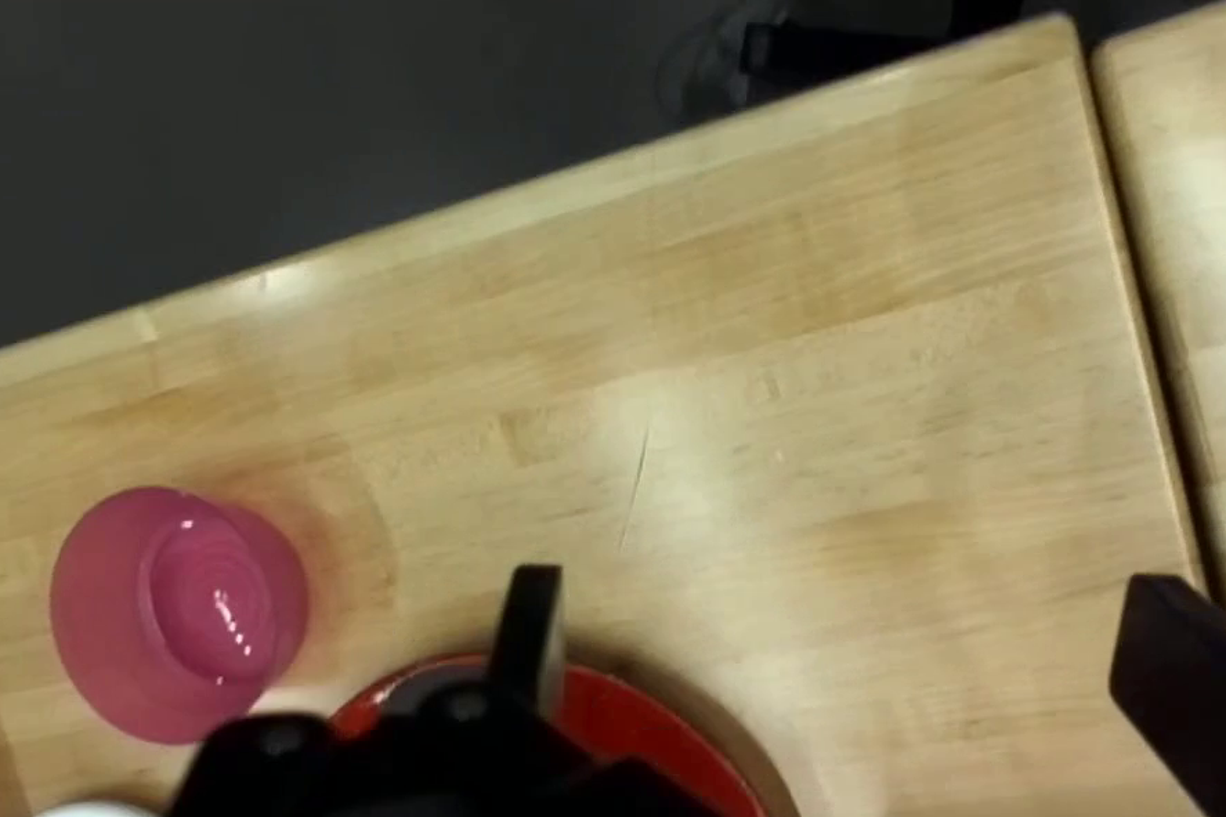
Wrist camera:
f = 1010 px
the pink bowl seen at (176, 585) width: 11.7 cm
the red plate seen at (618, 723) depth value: 43.6 cm
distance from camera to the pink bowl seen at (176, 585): 50.1 cm
